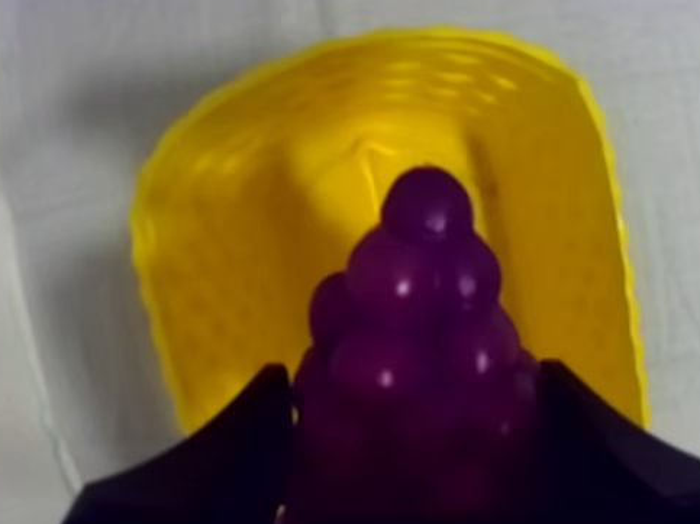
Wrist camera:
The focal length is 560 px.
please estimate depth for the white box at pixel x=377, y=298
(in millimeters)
white box not found
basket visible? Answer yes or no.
yes
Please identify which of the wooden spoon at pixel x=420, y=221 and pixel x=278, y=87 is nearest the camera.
not in view
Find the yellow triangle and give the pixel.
yellow triangle not visible
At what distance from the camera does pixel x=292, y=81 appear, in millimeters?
218
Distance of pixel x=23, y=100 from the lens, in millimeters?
353
